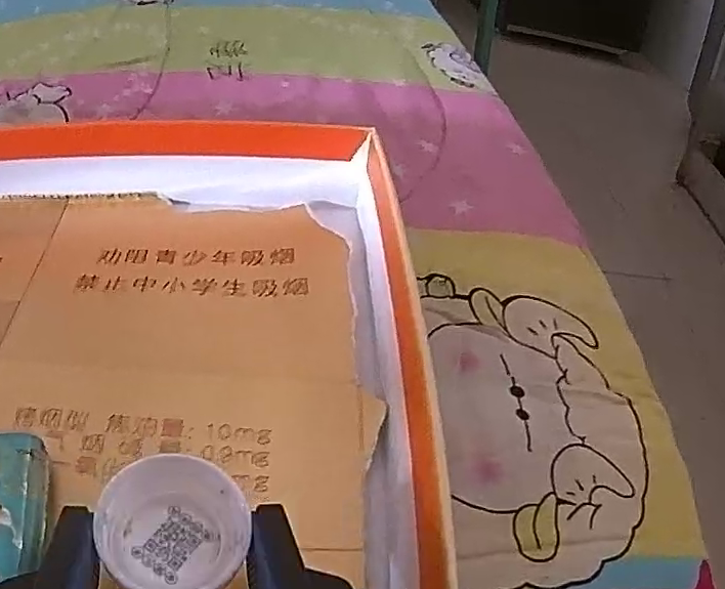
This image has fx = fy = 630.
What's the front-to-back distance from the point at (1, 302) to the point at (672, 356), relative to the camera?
83.0 cm
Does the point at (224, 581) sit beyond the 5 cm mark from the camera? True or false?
true
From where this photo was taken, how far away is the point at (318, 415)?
16.1 cm
